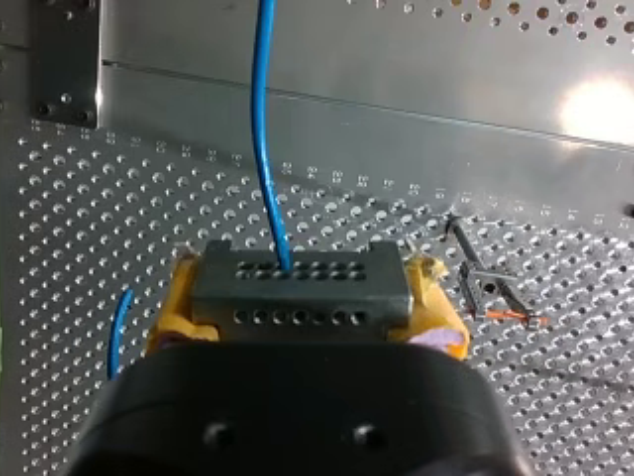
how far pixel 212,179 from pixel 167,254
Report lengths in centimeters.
roughly 8.1 centimeters
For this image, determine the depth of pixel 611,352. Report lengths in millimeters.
515 millimeters.
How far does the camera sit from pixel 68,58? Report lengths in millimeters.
468 millimeters or so.
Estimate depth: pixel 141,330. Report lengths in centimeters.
Close to 54.3 centimeters.
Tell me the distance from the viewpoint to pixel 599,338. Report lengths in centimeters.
I'd estimate 51.3 centimeters.
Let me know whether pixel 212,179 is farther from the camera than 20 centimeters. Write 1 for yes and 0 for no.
1
